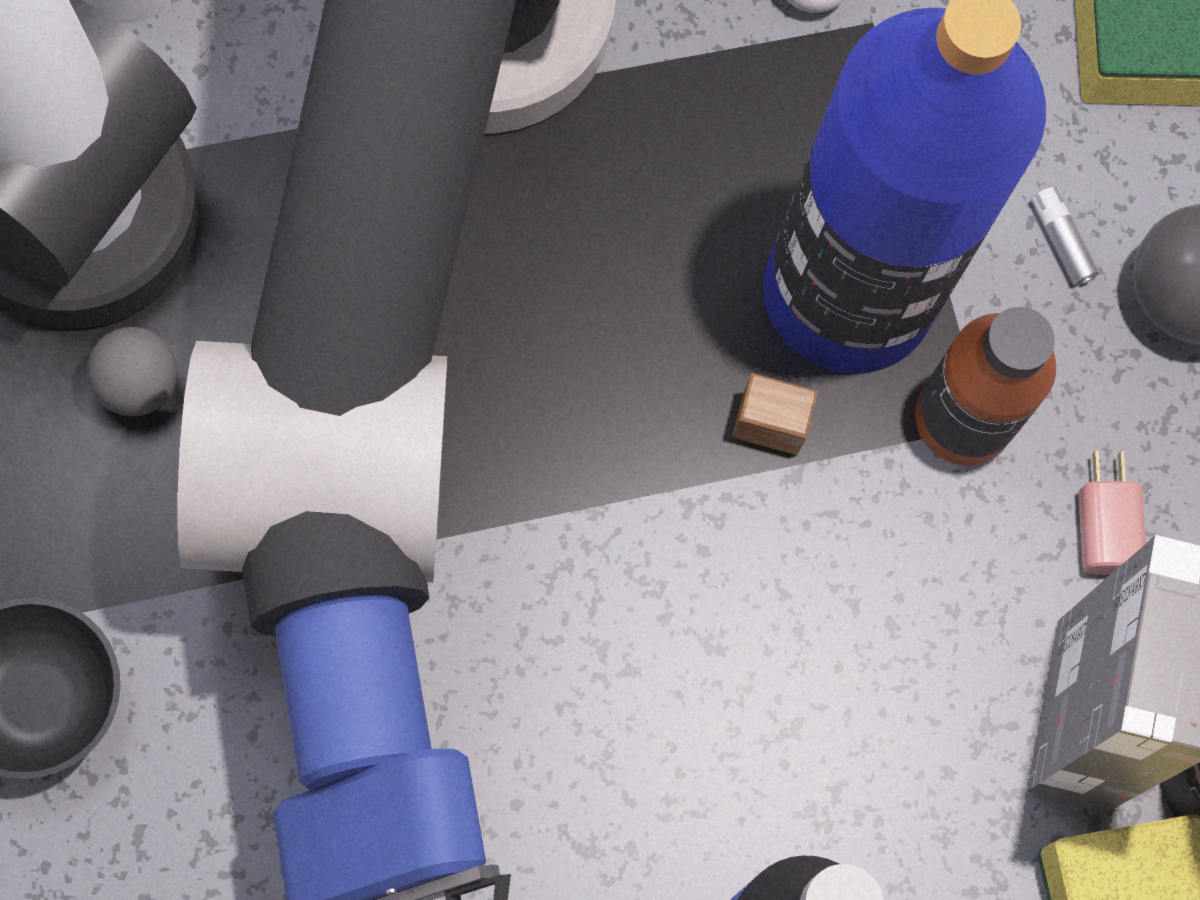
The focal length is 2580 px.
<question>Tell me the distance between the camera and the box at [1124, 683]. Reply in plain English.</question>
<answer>Maybe 42.7 in.</answer>
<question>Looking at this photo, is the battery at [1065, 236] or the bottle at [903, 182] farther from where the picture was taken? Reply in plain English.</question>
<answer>The battery is the farther one.</answer>
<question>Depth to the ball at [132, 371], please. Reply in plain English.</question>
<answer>The depth is 47.9 in.</answer>
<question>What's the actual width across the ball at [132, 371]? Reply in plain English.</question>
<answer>Close to 1.6 in.</answer>
